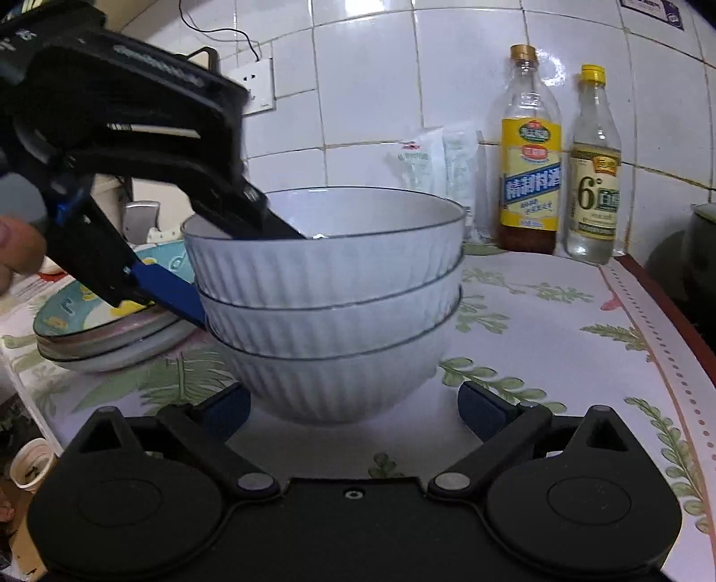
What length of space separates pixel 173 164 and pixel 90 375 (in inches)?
8.14

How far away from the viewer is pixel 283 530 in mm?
45

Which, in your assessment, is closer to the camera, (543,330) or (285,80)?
(543,330)

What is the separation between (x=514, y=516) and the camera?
44 mm

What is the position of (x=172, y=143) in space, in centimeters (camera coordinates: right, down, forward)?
(-5.4, -5.0, 8.0)

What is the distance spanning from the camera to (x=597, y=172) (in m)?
0.28

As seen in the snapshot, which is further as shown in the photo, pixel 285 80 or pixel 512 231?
pixel 285 80

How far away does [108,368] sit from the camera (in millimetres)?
177

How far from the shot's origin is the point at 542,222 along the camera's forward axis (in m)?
0.33

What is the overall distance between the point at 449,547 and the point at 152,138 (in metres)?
0.12

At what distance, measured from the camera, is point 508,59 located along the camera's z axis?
300 mm

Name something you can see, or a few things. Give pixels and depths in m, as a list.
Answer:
- floral tabletop [537, 323]: 0.222 m

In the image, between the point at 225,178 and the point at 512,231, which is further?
the point at 512,231

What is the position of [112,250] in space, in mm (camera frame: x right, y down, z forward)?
(-116, -29, 129)

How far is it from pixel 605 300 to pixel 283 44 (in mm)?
548

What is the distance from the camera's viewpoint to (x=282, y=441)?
14.6 centimetres

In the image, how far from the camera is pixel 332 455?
137 millimetres

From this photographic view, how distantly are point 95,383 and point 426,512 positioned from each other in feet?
0.80
